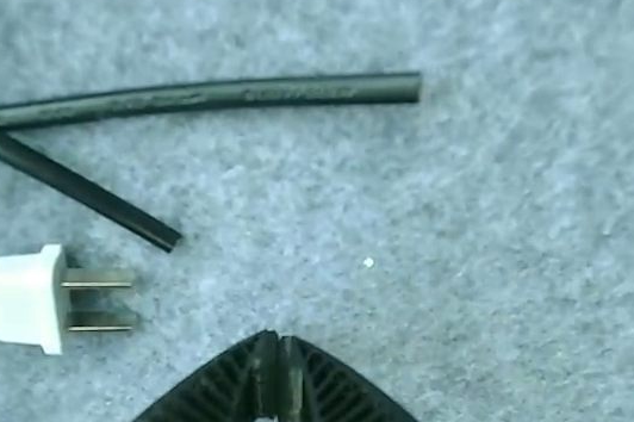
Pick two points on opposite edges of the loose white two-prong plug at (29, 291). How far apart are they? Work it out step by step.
Actual span ≈ 2.0 cm
Opposite edges: (29, 254), (29, 343)
Span in the image = 343 - 254 = 89 px
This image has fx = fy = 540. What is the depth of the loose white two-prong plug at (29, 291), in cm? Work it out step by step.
Depth = focal length * actual span / span in the image = 540 * 2.0 / 89 = 12.1 cm
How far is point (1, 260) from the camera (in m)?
0.12
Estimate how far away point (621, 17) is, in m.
0.10
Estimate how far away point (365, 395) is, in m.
0.10
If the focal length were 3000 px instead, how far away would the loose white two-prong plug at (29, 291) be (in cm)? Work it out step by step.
Depth = focal length * actual span / span in the image = 3000 * 2.0 / 89 = 67.4 cm
